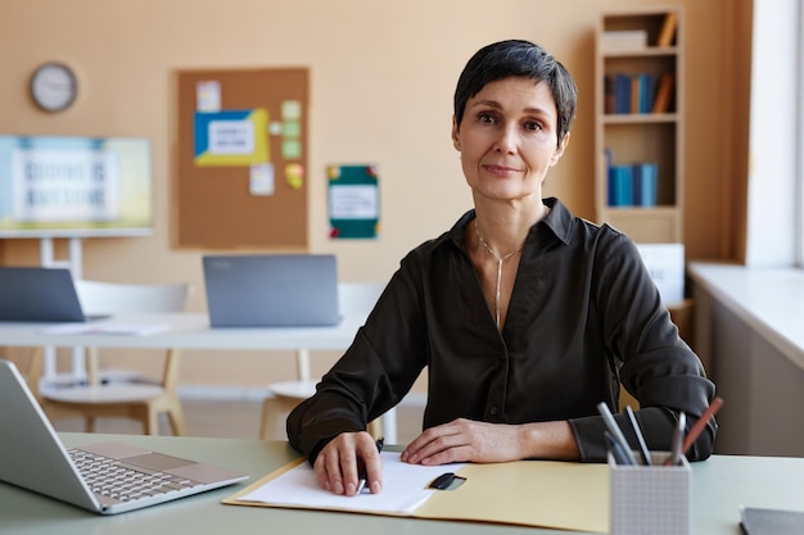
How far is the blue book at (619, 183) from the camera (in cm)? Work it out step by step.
Opposite edges: (621, 164), (621, 206)
Actual span across the view ≈ 22.2 cm
Span in the image = 206 - 164 = 42 px
Focal length ≈ 1000 px
Distance = focal length * actual span / span in the image = 1000 * 22.2 / 42 = 528.6 cm
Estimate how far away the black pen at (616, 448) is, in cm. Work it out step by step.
Opposite edges: (604, 432), (628, 465)
Actual span across the view ≈ 3.7 cm
Span in the image = sqrt((628 - 604)^2 + (465 - 432)^2) = 41 px
Distance = focal length * actual span / span in the image = 1000 * 3.7 / 41 = 90.2 cm
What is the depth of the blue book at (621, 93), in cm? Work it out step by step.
Opposite edges: (622, 73), (622, 114)
Actual span across the view ≈ 21.1 cm
Span in the image = 114 - 73 = 41 px
Distance = focal length * actual span / span in the image = 1000 * 21.1 / 41 = 514.6 cm
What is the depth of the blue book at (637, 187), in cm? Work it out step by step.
Opposite edges: (636, 163), (638, 205)
Actual span across the view ≈ 22.0 cm
Span in the image = sqrt((638 - 636)^2 + (205 - 163)^2) = 42 px
Distance = focal length * actual span / span in the image = 1000 * 22.0 / 42 = 523.8 cm
